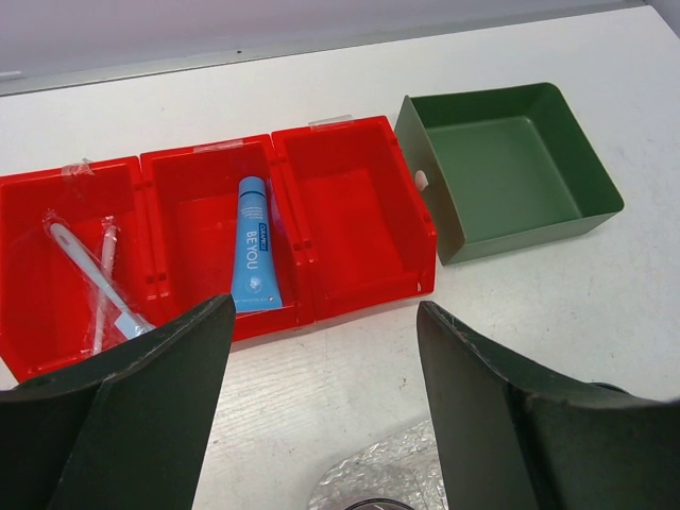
**How far into the scene is point (264, 21), counting from the camera in millimetres? Answer in JSON.**
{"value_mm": 535}

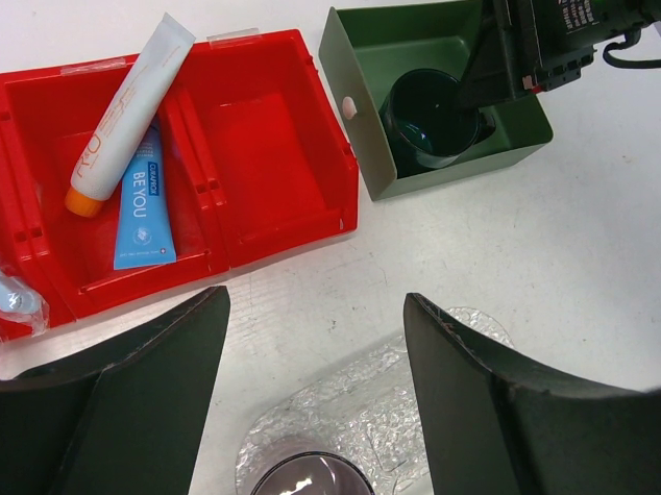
**How far into the scene is point (20, 138), counting from the camera in millimetres? Answer in JSON.**
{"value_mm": 284}

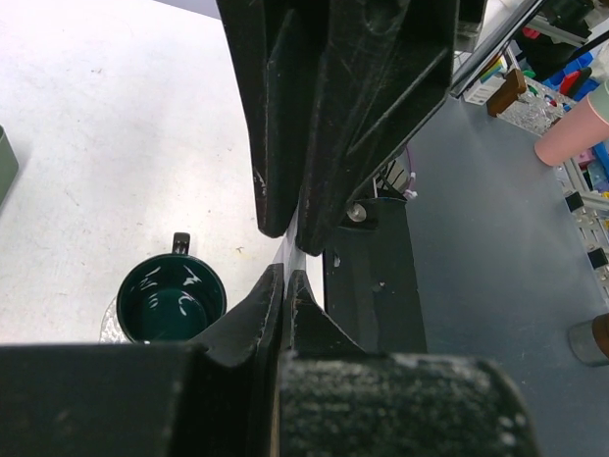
**How far into the scene is point (550, 406), counting from the camera in millimetres? Answer in JSON.**
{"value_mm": 505}

